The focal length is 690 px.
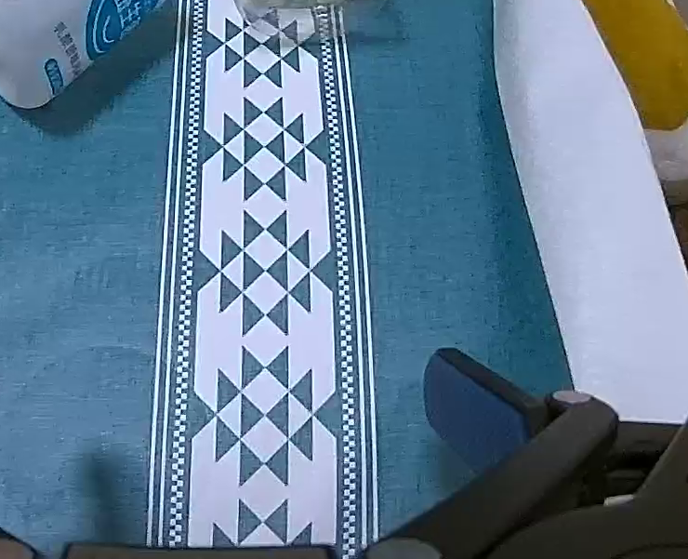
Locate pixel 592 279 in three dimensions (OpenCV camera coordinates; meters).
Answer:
(0.073, 0.001, 0.193)

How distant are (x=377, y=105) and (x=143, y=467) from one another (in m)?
0.16

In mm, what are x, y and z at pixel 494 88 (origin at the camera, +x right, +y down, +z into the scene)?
(63, -75, 270)

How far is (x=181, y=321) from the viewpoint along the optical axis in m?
0.22

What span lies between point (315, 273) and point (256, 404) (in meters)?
0.05

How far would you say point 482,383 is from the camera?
123 mm

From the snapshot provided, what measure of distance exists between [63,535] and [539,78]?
0.21m

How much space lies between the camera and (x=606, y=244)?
195mm

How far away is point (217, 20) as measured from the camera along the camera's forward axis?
26.9 centimetres

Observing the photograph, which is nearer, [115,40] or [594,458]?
[594,458]

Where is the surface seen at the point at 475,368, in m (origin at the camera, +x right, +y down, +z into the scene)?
(0.026, 0.017, 0.131)

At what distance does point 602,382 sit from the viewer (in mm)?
181

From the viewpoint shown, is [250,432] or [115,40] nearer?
[250,432]

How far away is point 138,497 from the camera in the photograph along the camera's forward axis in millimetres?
199

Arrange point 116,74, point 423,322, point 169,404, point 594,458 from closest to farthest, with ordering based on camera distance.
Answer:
point 594,458 < point 169,404 < point 423,322 < point 116,74

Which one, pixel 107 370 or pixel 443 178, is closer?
pixel 107 370

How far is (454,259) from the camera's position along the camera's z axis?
0.795ft

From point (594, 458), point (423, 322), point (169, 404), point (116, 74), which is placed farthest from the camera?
point (116, 74)

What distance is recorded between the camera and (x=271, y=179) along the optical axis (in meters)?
0.24

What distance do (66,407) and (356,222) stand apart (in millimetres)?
116

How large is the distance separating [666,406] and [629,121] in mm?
88

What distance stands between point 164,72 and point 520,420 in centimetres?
20.7

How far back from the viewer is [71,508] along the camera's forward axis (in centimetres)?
19.4
